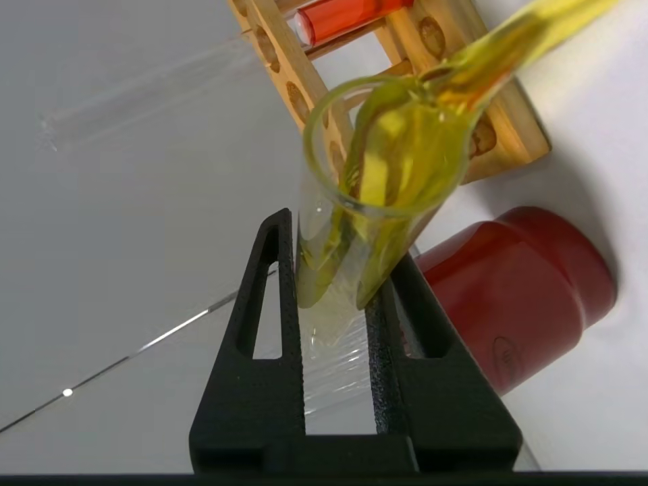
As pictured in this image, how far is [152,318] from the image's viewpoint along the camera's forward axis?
38.1 cm

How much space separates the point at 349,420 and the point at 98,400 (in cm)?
23.1

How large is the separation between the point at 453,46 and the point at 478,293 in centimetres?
11.3

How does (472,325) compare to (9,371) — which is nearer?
(472,325)

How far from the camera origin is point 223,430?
69 millimetres

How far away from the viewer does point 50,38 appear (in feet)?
1.190

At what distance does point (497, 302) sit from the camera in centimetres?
20.0

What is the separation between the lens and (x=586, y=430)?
31.6cm

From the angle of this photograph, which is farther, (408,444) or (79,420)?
(79,420)

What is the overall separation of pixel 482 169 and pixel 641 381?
0.137 m

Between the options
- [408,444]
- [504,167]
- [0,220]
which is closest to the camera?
[408,444]

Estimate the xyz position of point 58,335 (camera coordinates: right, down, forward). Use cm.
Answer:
(-23.6, 8.2, 36.7)

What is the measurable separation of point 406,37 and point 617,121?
0.355ft

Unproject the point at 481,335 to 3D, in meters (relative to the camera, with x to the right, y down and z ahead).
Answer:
(0.068, 0.040, 0.195)

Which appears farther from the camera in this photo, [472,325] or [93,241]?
[93,241]

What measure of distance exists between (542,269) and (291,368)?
0.163m

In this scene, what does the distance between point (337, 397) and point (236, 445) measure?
36.1 cm

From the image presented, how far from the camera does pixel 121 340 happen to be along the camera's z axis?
37.7 cm

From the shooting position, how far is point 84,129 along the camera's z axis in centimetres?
36.9

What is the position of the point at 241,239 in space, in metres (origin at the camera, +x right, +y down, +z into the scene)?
(-0.075, -0.003, 0.394)

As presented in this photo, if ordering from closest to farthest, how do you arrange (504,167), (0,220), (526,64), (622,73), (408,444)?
(408,444), (622,73), (526,64), (504,167), (0,220)

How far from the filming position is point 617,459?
30.1 cm

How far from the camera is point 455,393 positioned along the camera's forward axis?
0.076 meters
